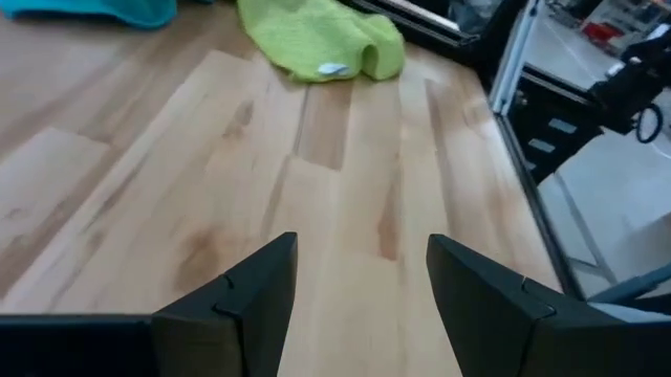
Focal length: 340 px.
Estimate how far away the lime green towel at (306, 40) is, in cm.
36.1
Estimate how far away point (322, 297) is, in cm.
18.5
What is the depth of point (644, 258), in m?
2.014
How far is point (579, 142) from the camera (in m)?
0.551
